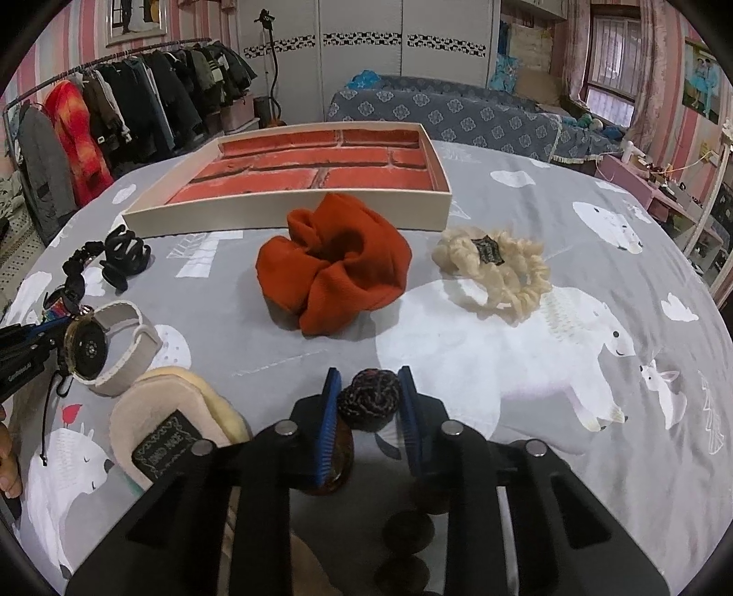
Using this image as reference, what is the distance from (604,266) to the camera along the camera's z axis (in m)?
0.185

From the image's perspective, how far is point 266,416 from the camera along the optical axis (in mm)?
120

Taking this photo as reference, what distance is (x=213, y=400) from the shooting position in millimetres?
97

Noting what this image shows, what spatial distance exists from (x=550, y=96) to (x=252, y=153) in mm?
3731

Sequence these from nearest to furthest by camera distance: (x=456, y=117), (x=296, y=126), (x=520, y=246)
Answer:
(x=520, y=246), (x=296, y=126), (x=456, y=117)

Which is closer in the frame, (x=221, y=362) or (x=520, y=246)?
(x=221, y=362)

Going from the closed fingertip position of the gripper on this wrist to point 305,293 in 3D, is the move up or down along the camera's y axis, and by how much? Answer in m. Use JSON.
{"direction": "up", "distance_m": 0.040}

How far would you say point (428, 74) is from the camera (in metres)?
2.422

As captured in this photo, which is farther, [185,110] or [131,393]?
[185,110]

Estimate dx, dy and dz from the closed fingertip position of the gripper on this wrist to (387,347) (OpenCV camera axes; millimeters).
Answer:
(10, -12, 17)

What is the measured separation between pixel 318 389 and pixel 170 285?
0.495 feet

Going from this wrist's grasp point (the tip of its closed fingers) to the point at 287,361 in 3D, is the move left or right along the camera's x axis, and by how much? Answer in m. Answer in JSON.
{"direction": "left", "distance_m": 0.042}

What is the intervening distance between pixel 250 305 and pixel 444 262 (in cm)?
13.1

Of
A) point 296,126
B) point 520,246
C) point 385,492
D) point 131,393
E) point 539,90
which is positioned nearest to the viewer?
point 131,393

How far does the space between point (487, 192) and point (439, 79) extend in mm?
3313

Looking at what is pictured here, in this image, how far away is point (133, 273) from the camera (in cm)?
19.1

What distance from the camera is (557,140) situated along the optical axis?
1.165 m

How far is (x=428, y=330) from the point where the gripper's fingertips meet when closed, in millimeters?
45

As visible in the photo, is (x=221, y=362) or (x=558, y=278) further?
(x=558, y=278)

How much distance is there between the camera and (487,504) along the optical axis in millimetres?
45

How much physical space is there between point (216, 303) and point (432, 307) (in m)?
0.138

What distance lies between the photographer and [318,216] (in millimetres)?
138

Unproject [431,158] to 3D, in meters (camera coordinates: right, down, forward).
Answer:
(0.069, -0.152, 0.270)

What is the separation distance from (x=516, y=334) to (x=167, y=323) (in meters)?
0.223

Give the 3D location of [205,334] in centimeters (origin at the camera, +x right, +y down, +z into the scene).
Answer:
(-9.9, 2.1, 15.2)

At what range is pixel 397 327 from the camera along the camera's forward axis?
6.12 inches

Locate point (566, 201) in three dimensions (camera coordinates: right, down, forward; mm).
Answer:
(238, -118, 261)
